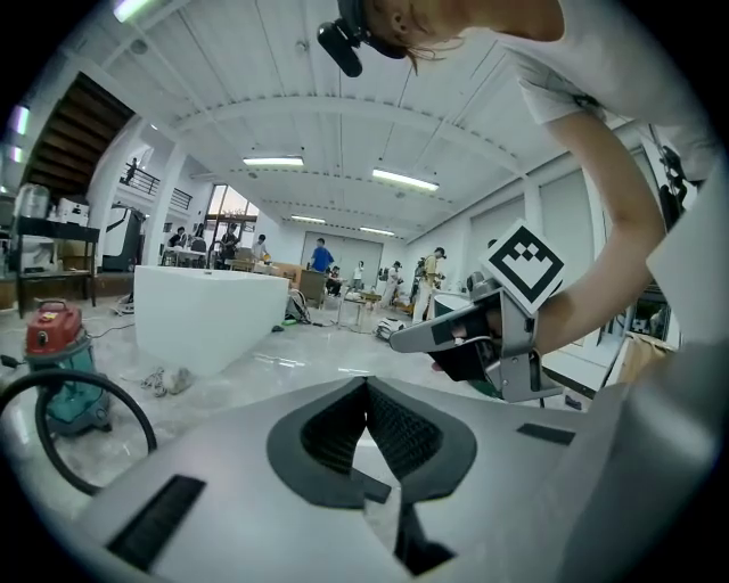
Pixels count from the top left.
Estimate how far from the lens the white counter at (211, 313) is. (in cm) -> Around 74.8 centimetres.
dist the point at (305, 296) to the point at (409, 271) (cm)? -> Roughly 362.8 centimetres.
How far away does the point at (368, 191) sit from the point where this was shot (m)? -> Its depth is about 3.810 metres.
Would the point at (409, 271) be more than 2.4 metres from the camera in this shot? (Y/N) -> Y
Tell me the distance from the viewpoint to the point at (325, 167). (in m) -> It's 3.046 metres away.
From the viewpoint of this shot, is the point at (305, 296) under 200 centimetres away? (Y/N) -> N
